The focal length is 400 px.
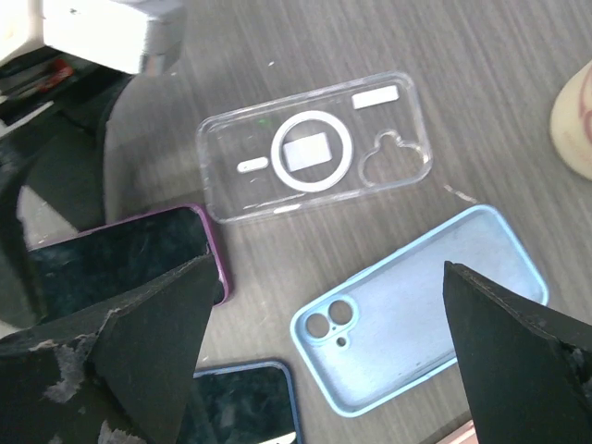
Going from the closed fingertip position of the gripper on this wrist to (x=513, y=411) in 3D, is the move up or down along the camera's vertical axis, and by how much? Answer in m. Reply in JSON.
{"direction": "down", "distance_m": 0.026}

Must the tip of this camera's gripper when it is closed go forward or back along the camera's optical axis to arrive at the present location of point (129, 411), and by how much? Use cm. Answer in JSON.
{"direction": "back", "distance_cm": 5.6}

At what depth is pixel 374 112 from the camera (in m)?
0.267

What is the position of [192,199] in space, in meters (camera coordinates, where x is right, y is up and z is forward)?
(-0.071, 0.016, 0.289)

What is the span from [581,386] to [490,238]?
0.642ft

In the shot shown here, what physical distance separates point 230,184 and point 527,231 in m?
0.199

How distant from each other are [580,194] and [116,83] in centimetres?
28.1

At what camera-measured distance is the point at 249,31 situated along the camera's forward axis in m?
0.290

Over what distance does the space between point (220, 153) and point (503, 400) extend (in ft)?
0.784

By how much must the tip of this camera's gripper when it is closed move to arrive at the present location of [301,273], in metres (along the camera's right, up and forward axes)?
(-0.008, -0.017, 0.119)

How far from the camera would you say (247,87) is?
287 millimetres

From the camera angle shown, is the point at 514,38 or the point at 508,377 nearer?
the point at 508,377

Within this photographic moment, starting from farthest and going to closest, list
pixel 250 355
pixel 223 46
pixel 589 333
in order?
pixel 223 46 > pixel 250 355 > pixel 589 333

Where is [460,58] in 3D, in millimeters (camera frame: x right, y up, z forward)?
(110, 110, 258)

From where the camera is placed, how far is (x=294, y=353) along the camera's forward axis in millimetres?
265

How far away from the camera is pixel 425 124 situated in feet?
0.848

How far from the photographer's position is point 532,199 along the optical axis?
24.1cm

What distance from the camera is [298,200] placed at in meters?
0.273

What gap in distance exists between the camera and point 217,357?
0.907 feet

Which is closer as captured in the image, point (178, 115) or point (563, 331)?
point (563, 331)

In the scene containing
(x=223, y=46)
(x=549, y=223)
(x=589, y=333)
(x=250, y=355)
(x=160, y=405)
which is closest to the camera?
(x=589, y=333)

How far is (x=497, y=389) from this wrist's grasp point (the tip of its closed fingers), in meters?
0.071

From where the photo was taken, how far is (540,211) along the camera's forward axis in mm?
239

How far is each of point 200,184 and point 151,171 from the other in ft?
0.127

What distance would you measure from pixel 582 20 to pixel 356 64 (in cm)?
15.0

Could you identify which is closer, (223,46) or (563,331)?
(563,331)

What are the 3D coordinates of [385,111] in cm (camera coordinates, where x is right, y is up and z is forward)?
(6.0, 7.5, 26.5)
